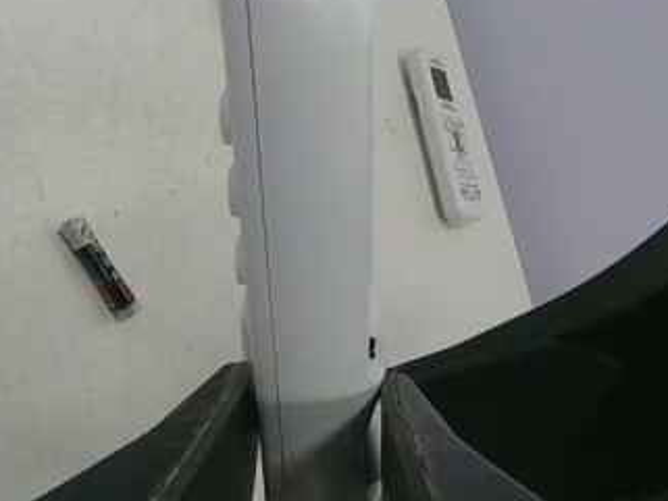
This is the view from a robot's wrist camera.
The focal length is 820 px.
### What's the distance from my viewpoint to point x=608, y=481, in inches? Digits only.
7.4

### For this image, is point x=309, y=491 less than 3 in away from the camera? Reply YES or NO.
NO

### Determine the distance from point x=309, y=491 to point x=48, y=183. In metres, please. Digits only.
0.212

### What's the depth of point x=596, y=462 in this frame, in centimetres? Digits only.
18.7

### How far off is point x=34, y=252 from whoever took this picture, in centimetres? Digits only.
29.5

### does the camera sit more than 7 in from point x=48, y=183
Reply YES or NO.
YES

